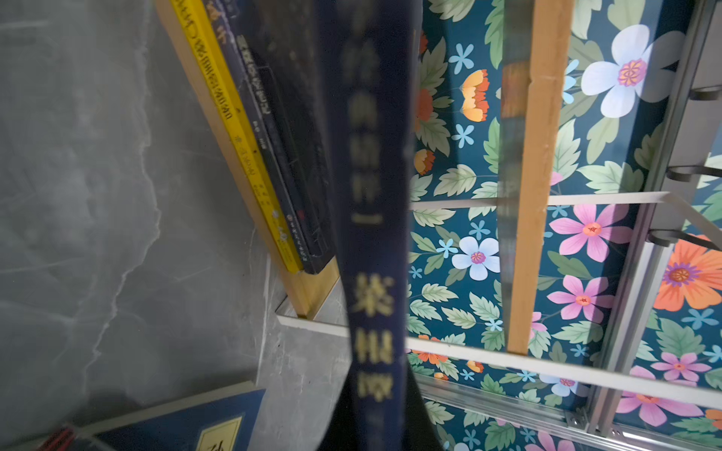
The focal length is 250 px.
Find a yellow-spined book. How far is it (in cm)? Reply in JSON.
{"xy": [191, 16], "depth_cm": 12.6}
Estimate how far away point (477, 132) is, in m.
0.372
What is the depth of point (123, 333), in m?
0.140
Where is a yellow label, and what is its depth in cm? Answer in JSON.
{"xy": [219, 436], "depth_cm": 17.6}
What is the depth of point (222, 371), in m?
0.193
